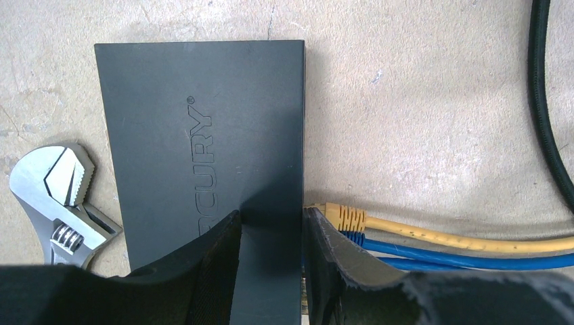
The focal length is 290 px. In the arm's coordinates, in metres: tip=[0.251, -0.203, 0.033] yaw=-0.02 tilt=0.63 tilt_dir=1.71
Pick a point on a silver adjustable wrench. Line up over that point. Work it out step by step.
Silver adjustable wrench: pixel (51, 175)
Where the gripper would land: (275, 212)
Offset right in the image: about -0.135 m
Offset up in the image: about 0.012 m
Image right, in the arm's axes = (cos(yaw), sin(yaw)) = (cos(-0.02), sin(-0.02)) = (1.000, -0.020)
Image up, in the arm's axes = (-sin(yaw), cos(yaw)) = (0.020, 1.000)
Move = offset right * image right + offset up * image up = -0.135 * (1.000, -0.020) + 0.012 * (0.020, 1.000) = (-0.135, 0.015) m
Goal = tip + move = (0.251, -0.203) + (-0.135, 0.015) = (0.116, -0.188) m
Length of the move = sqrt((-0.135)^2 + 0.015^2) = 0.136 m
Lined up before moving (within 0.02 m)? 0.136 >= 0.02, so no
